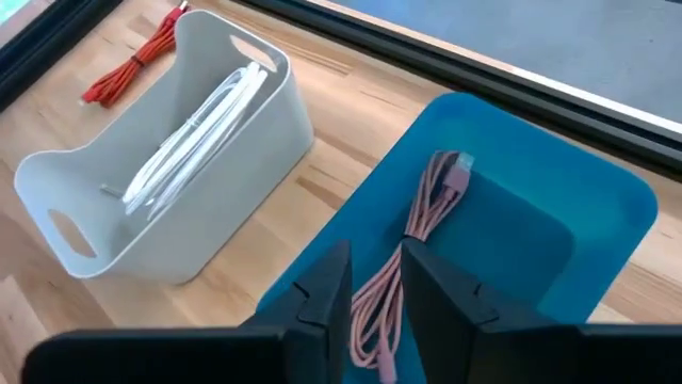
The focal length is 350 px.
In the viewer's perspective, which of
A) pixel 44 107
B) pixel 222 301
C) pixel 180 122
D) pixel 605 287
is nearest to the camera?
pixel 605 287

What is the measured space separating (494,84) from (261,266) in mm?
231

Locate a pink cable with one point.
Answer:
[420, 208]

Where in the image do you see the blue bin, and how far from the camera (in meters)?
(597,182), 0.187 meters

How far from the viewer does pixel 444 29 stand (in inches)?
57.81

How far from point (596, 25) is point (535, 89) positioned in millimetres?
1439

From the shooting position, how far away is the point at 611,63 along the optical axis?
123.3cm

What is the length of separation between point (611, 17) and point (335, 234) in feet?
5.427

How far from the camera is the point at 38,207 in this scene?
0.237 meters

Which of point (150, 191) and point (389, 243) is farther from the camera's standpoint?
point (389, 243)

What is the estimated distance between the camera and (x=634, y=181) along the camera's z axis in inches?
6.41

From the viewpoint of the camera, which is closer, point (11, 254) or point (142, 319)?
point (142, 319)

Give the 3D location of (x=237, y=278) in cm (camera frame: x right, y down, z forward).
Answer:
(-8.5, 6.6, 26.6)

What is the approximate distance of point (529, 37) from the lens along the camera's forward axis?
4.446 feet

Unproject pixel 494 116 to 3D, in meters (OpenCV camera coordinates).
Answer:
(0.089, -0.045, 0.206)

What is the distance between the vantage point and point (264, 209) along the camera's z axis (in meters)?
0.285

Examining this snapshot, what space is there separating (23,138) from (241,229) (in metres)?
0.324

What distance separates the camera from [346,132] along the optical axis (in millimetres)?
297

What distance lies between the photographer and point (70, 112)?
39.8 cm
